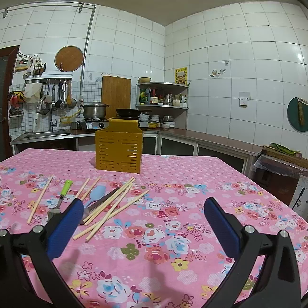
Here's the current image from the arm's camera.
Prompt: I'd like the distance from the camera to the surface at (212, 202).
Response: The z-distance from the camera to the surface at (212, 202) is 9.5 centimeters.

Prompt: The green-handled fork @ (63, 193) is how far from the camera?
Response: The distance from the camera to the green-handled fork @ (63, 193) is 28.7 centimeters.

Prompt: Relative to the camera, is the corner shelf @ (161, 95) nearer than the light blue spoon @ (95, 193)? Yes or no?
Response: no

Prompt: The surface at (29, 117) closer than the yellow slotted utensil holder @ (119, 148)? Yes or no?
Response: no

